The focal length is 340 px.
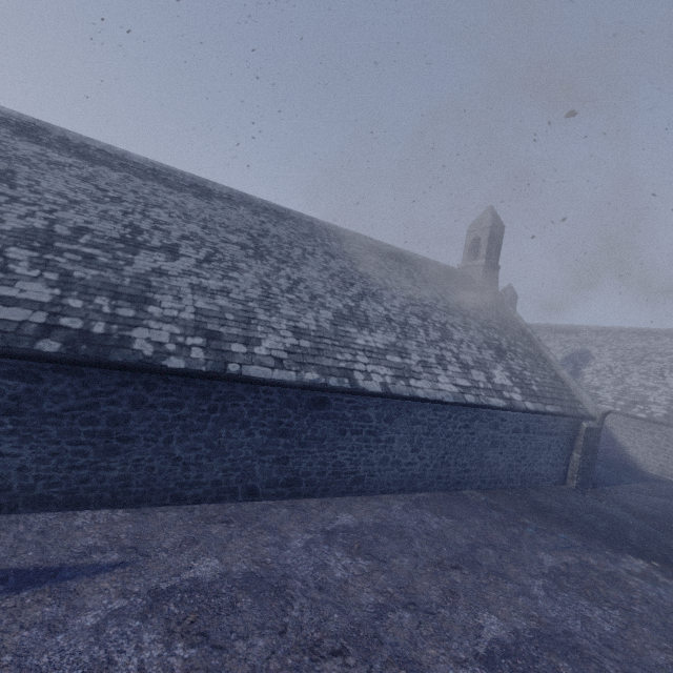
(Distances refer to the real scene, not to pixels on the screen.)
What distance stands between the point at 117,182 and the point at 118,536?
9.93 meters

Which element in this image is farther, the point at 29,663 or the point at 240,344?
the point at 240,344

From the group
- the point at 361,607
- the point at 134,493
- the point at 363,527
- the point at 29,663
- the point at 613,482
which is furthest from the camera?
the point at 613,482

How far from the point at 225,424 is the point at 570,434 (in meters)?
13.3

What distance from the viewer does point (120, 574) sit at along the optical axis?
5027mm

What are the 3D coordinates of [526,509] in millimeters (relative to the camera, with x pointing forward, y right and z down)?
(10297, 5808, 5293)

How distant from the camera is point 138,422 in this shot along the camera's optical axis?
6.65 metres

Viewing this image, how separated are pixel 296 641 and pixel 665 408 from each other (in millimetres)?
23930

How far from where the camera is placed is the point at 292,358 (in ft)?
27.5

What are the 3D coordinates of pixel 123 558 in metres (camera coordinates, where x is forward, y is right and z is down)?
(5.34, -3.38, 3.53)

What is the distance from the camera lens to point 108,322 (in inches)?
266

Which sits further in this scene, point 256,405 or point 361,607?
point 256,405

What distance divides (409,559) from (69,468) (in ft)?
22.0

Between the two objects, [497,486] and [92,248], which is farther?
[497,486]

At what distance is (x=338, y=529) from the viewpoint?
730 cm

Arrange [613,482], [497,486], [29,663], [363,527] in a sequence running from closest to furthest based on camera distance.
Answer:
1. [29,663]
2. [363,527]
3. [497,486]
4. [613,482]

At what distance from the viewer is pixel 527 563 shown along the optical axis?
24.2 ft

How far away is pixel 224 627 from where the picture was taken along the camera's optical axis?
4484 mm

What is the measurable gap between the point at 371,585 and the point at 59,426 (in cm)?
623

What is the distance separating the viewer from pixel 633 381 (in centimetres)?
2148

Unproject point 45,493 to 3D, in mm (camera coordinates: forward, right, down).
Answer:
(6082, -5255, 2841)

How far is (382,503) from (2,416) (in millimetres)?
8199

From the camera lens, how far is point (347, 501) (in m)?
8.69
